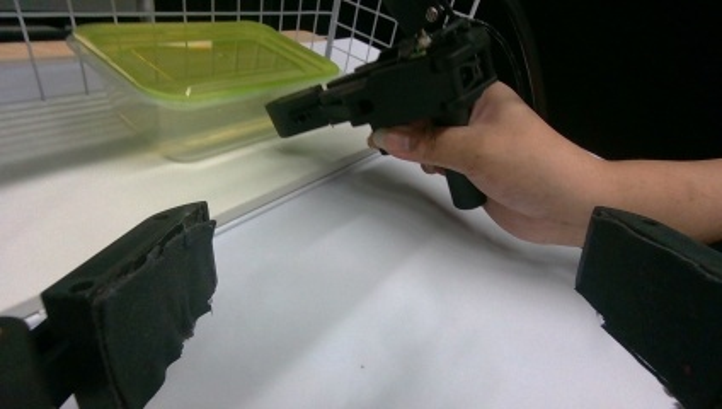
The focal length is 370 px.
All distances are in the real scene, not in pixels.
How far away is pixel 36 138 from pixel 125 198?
7.5cm

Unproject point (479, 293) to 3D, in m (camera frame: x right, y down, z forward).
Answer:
(0.074, 0.056, 0.230)

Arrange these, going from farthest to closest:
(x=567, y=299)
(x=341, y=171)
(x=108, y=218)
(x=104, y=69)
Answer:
(x=341, y=171) → (x=567, y=299) → (x=104, y=69) → (x=108, y=218)

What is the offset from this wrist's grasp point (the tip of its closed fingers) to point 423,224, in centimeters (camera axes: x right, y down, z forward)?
(3.6, 0.7, 15.7)

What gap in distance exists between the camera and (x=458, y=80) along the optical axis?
7.21 inches

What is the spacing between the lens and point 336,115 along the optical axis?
0.22 meters

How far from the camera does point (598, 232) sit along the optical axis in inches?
3.25

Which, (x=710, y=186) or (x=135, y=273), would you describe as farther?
(x=710, y=186)

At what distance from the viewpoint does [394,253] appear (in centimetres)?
23.9

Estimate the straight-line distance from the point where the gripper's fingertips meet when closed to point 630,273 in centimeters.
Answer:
6.0

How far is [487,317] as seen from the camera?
0.22 metres

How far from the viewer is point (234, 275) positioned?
0.641 ft

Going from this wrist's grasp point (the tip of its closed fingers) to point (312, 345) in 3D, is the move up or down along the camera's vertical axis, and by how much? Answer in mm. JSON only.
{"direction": "down", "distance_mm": 59}

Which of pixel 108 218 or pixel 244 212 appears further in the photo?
pixel 244 212

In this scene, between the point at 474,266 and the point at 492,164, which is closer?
the point at 492,164

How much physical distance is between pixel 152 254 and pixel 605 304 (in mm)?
94

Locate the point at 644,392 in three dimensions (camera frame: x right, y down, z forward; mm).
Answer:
(157, 104, 203)

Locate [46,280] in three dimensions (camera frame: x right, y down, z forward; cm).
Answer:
(-13.1, 3.2, 15.3)

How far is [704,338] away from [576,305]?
20.5 cm

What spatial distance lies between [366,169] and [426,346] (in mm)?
159

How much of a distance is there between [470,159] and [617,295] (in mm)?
135

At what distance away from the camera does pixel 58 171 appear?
7.92 inches

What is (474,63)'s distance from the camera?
0.18 meters

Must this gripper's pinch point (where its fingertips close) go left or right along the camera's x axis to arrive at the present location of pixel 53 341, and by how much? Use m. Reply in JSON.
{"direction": "left", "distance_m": 0.055}

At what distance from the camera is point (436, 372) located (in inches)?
7.13

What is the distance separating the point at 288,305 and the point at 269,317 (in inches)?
0.47

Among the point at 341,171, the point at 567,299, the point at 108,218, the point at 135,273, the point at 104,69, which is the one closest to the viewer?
the point at 135,273
